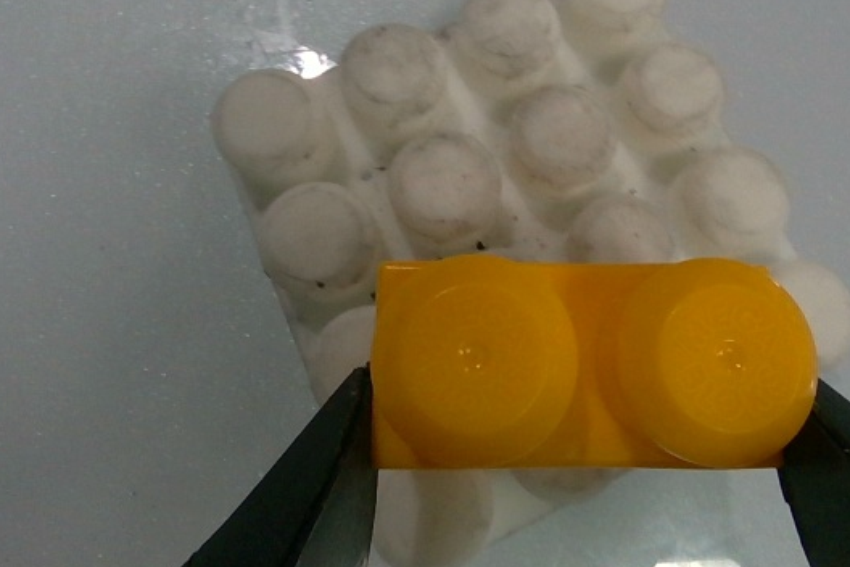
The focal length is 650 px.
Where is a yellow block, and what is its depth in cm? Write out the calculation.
Location: (512, 364)
Edges: (372, 362), (815, 359)
Size in the image = sqrt((815 - 372)**2 + (362 - 359)**2) = 443 px
Actual size ~ 5.8 cm
Distance from the camera = focal length * actual size / size in the image = 650 * 5.8 / 443 = 8.5 cm
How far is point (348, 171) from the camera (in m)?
0.161
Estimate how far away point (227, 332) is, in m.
0.174
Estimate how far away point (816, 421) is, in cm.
8.3
